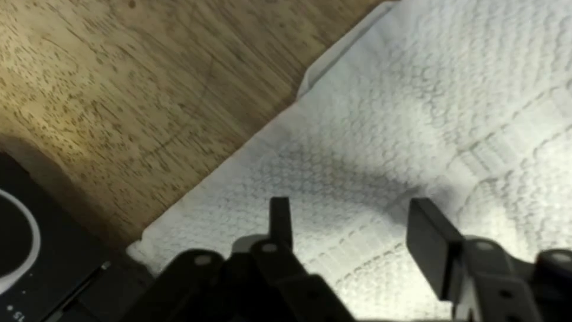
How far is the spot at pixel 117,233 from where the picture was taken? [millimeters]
218 mm
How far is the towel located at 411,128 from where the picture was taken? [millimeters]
177 mm
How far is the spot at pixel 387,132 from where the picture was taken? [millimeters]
179 mm
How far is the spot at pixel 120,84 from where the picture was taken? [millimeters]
193 mm
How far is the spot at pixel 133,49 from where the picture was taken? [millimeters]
187 mm
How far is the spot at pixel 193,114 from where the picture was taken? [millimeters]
192 mm
